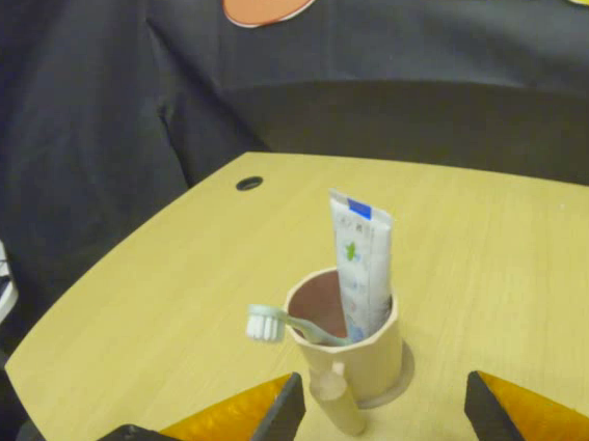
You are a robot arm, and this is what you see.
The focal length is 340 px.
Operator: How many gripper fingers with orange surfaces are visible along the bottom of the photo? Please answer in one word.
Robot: Two
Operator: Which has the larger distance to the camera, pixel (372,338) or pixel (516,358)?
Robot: Pixel (516,358), by depth.
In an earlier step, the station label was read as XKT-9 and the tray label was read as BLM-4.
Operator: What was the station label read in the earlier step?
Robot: The station label was read as XKT-9.
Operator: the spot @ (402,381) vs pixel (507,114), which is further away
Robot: I'd go with pixel (507,114).
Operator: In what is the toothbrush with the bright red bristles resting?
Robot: The bristles are white, not red; it rests in a cup.
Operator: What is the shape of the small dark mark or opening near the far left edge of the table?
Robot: It appears oval in this view.
